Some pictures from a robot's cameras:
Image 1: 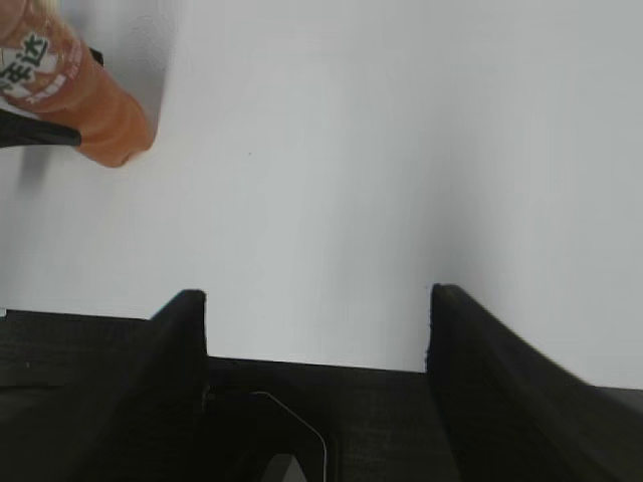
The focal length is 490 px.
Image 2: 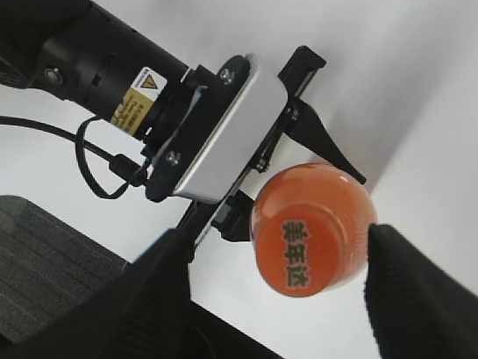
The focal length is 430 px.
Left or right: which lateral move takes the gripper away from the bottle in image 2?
left

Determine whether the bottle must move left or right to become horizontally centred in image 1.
right

